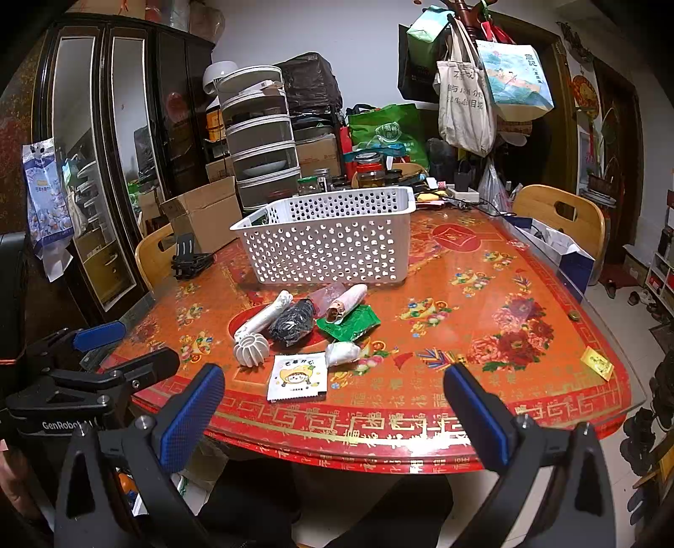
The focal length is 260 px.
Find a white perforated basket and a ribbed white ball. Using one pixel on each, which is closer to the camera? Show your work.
White perforated basket: pixel (333, 240), depth ≈ 37.7 cm
Ribbed white ball: pixel (252, 348), depth ≈ 29.1 cm
Depths: 29.1 < 37.7
Answer: ribbed white ball
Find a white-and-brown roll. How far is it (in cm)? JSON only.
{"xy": [348, 302], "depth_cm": 33.3}
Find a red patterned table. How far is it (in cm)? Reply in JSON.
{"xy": [464, 295], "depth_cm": 36.0}
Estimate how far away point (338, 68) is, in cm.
118.8
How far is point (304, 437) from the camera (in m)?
0.22
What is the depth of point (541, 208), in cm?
62.7
